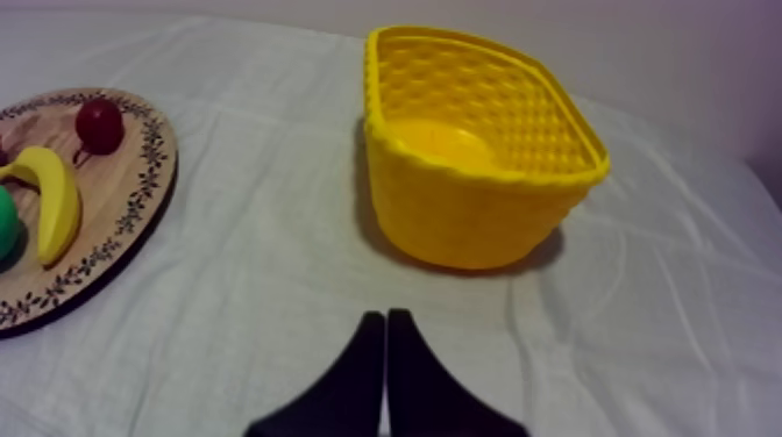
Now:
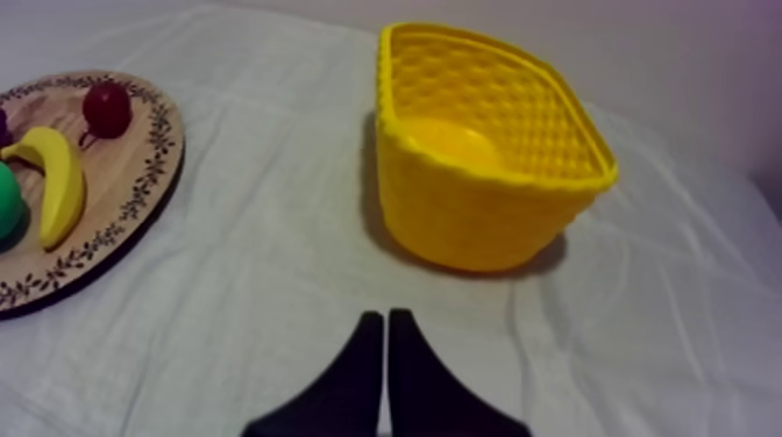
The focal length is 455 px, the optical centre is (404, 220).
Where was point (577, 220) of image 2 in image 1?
[572, 214]
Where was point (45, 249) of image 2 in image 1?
[44, 267]
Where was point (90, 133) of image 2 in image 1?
[83, 150]
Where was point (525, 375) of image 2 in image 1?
[526, 372]
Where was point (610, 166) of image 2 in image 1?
[602, 159]
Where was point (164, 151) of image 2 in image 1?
[157, 165]
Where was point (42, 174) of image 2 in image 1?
[38, 193]
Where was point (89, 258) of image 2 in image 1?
[87, 274]
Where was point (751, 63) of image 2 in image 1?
[740, 49]
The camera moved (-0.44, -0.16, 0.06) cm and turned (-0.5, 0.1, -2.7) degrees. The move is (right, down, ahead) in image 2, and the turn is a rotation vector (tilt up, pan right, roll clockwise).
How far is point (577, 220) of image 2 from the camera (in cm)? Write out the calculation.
Match in image 1: (572, 214)
Lens distortion: too large to triangulate
Depth by eye ≈ 41.3 cm
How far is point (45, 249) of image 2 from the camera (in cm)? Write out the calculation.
Match in image 1: (44, 267)
Lens distortion: too large to triangulate
Depth by eye ≈ 24.4 cm
